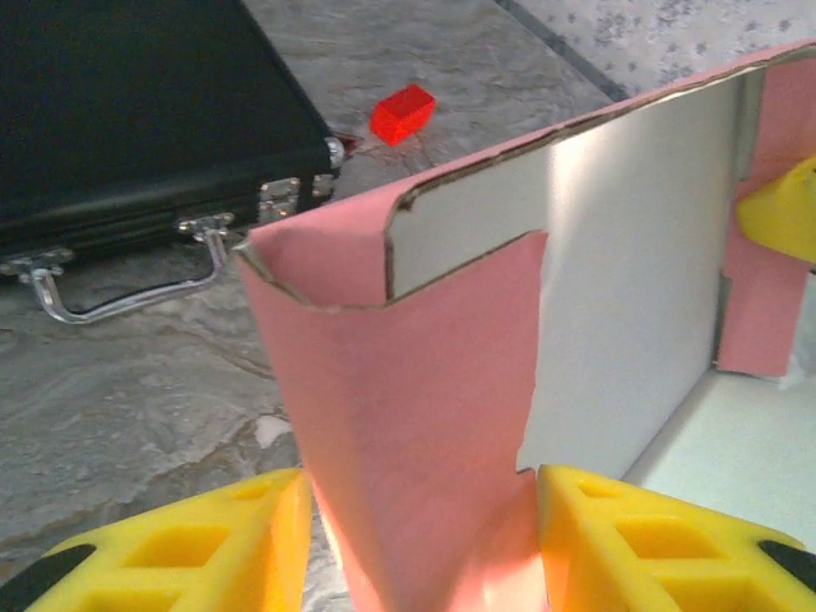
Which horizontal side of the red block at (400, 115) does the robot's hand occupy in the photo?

right

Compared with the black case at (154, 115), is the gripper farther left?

No.

